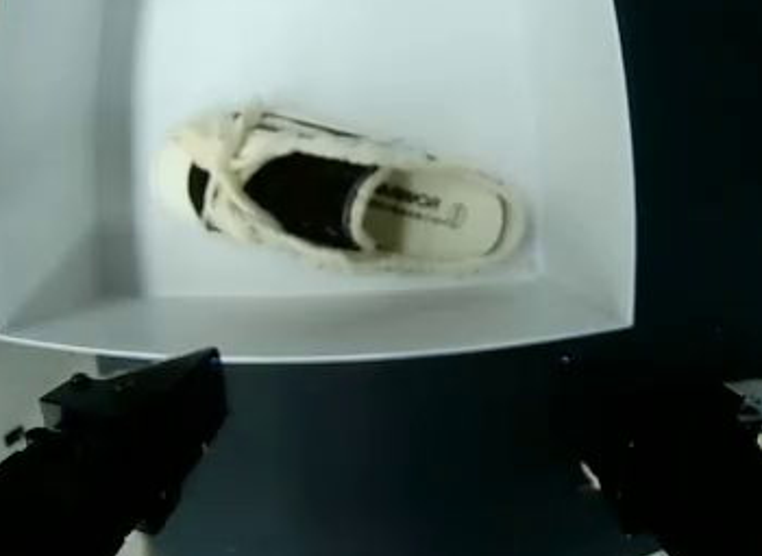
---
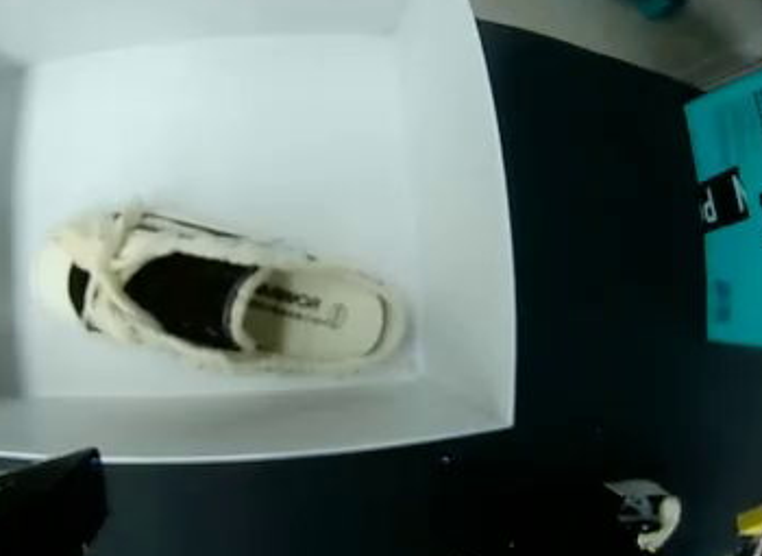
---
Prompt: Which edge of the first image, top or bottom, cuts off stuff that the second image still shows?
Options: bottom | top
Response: top

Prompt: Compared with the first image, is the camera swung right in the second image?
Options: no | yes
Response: yes

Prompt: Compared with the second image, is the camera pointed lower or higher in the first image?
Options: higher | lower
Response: lower

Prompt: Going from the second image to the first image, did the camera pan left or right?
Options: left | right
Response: left

